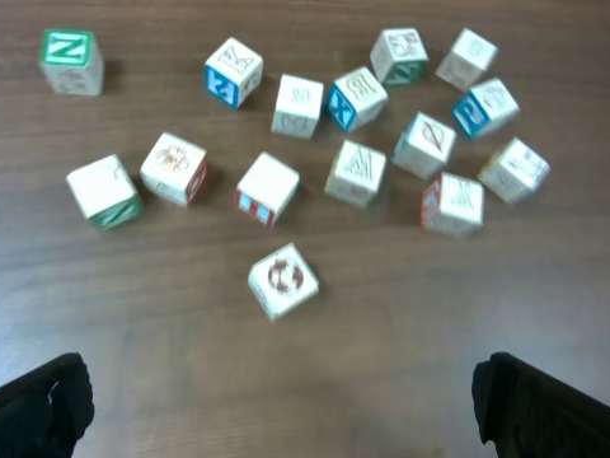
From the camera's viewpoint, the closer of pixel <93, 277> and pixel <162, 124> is pixel <93, 277>.
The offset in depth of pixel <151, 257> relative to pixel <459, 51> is -0.070 meters.
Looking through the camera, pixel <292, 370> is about 0.252 meters away.
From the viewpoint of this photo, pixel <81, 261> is 0.248 meters away.
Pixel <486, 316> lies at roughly 0.289 meters from the camera.
